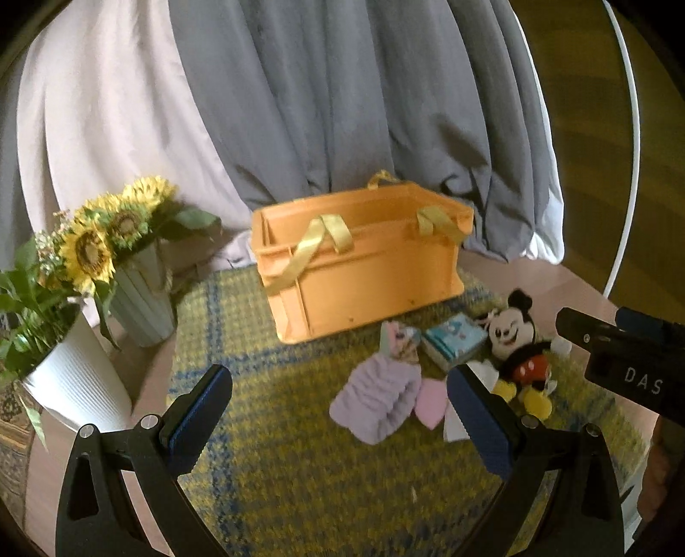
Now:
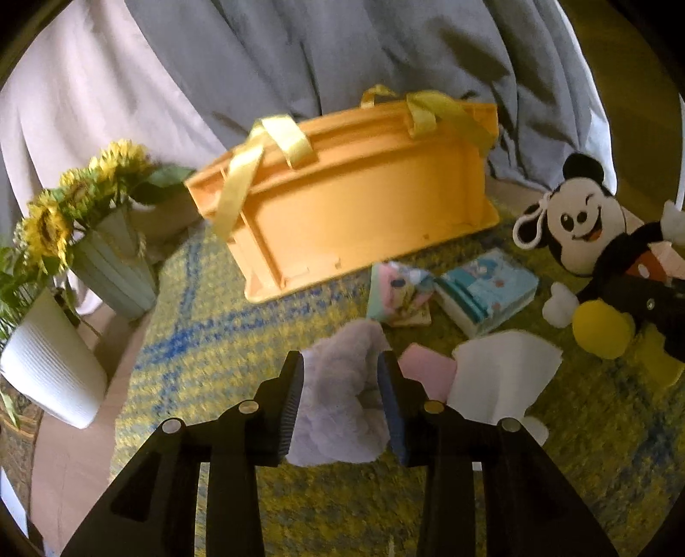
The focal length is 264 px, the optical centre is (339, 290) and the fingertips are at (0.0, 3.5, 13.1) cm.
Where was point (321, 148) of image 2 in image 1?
[356, 241]
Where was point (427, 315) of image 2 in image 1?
[416, 356]
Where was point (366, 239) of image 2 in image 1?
[373, 302]
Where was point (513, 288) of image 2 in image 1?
[471, 339]
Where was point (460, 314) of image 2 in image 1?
[437, 355]
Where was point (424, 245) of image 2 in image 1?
[411, 308]
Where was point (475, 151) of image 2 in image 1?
[453, 244]
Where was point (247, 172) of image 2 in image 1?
[308, 254]
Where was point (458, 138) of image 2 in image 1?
[444, 237]
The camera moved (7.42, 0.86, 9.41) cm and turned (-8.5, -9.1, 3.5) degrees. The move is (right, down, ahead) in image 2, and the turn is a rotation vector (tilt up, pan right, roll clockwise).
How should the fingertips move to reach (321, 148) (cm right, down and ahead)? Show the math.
Match in image 1: (356, 241)
Lens distortion: noticeable, but triangulation still works here
Corrected for the turn = (356, 241) rotated by (8.5, 9.1, -3.5) degrees = (396, 195)
Disparity in x = 396 − 321 = 75 px
Pixels from centre = 396 − 339 = 57 px
Depth = (focal length × move right − pixels from centre × move ahead) / disparity = (264 × 7.42 − 57 × 9.41) / 75 = (1958.88 − 536.37) / 75 = 1422.51 / 75 = 19.0 cm
Right of the camera ≈ -1.4 cm
Down from the camera ≈ -11.5 cm
From the fingertips = (right, down, depth) − fingertips = (-1.4, -11.5, 19.0) − (0.0, 3.5, 13.1) = (-1.4, -15.0, 5.9) cm
Between the fingers? no
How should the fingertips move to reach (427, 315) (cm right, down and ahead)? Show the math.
Match in image 1: (416, 356)
Lens distortion: too large to triangulate
Depth ≈ 18.9 cm
Right of the camera ≈ 6.6 cm
Down from the camera ≈ 1.8 cm
From the fingertips = (right, down, depth) − fingertips = (6.6, 1.8, 18.9) − (0.0, 3.5, 13.1) = (6.6, -1.7, 5.8) cm
Between the fingers? no
